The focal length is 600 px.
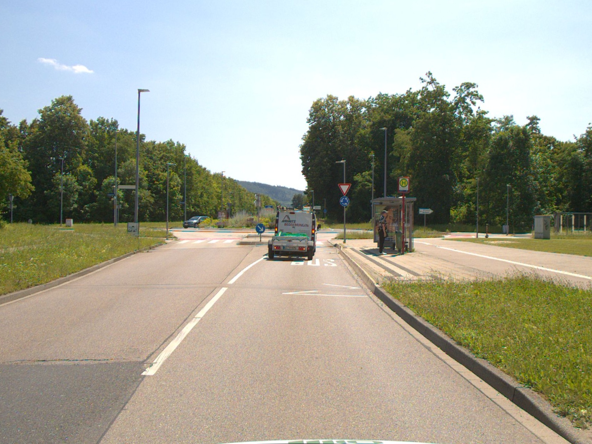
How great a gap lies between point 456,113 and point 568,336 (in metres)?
76.2

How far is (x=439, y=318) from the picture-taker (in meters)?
8.37

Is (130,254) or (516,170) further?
(516,170)

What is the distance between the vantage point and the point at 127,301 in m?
11.5

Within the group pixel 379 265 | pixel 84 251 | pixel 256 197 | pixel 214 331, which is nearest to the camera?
pixel 214 331

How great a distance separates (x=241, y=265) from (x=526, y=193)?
2321 inches

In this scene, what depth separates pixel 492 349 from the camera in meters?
6.46

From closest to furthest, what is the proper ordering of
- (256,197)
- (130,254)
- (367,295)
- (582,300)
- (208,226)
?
(582,300) → (367,295) → (130,254) → (256,197) → (208,226)

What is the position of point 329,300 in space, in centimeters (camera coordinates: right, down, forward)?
(68, 150, 1197)

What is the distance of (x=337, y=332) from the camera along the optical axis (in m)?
8.40

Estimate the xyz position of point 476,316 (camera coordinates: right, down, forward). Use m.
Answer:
(2.59, 1.29, 8.55)

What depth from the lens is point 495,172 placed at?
7279cm

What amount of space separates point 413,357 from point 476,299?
417 cm

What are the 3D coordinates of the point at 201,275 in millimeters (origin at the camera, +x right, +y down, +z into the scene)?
(-2667, 1443, 17000)

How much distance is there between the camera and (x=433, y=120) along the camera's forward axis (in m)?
78.2

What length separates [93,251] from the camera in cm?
2270

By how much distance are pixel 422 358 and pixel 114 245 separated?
23124mm

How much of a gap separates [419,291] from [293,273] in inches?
285

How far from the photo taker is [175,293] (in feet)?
41.3

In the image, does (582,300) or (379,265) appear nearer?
(582,300)

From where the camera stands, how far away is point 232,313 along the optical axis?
9.86 m

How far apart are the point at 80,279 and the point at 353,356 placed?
1175cm

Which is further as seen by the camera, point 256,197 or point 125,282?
point 256,197
